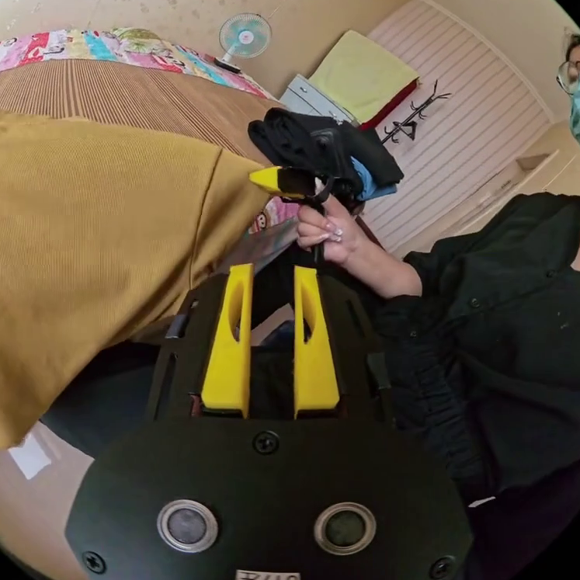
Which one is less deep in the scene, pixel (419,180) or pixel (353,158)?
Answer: pixel (353,158)
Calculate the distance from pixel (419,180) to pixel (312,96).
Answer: 157.3 centimeters
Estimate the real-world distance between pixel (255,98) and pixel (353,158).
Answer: 80.9 centimeters
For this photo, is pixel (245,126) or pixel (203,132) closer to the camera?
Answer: pixel (203,132)
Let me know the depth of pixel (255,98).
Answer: 96.2 centimeters
